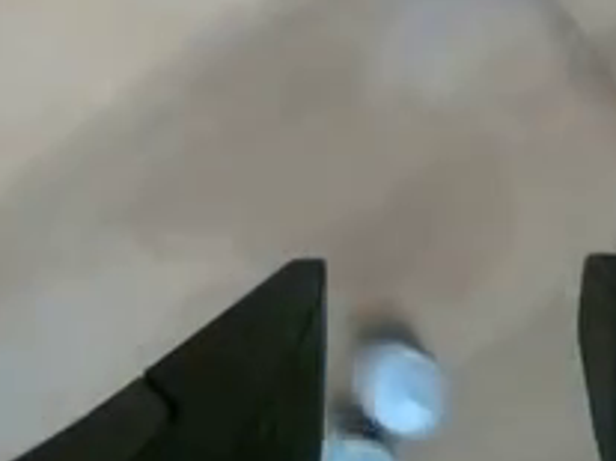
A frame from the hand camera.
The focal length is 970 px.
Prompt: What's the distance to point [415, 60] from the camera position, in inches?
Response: The depth is 9.7 in.

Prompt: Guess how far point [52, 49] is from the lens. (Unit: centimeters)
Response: Estimated at 24.6 cm.

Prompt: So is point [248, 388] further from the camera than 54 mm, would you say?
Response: Yes

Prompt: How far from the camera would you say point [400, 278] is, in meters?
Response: 0.255 m from the camera.

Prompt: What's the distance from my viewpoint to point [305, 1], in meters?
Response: Estimated at 0.245 m.

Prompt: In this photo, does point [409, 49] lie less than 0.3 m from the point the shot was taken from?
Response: Yes

